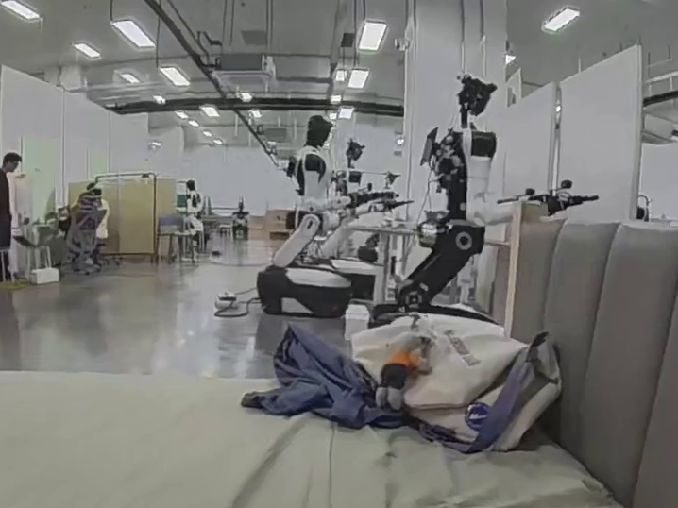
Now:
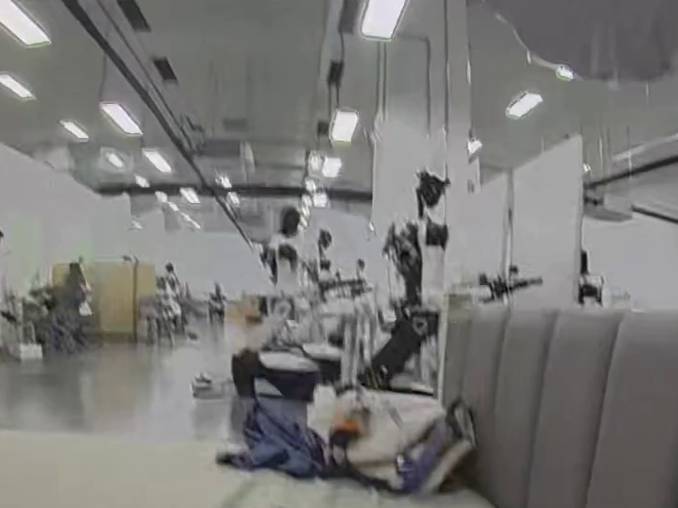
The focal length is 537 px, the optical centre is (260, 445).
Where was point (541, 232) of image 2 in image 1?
[592, 147]
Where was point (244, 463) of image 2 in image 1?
[276, 406]
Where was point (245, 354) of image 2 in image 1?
[271, 271]
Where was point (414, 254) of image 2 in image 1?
[457, 163]
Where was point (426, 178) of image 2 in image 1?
[469, 83]
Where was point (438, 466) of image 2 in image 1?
[519, 417]
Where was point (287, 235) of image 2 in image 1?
[314, 146]
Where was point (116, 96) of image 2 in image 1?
[128, 11]
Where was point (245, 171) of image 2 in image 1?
[266, 85]
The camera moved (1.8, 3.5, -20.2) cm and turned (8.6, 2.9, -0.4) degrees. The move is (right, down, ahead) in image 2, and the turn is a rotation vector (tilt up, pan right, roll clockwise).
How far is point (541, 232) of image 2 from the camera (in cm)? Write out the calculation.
Match in image 1: (592, 147)
Lens distortion: too large to triangulate
Depth by eye ≈ 261.5 cm
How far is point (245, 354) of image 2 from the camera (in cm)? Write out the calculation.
Match in image 1: (271, 271)
Lens distortion: small
Corrected for the turn = (271, 271) rotated by (-8.6, -2.9, 0.4) degrees = (245, 357)
Shift in y = 357 − 354 = 3 px, too small to triangulate
Depth by eye ≈ 433.3 cm
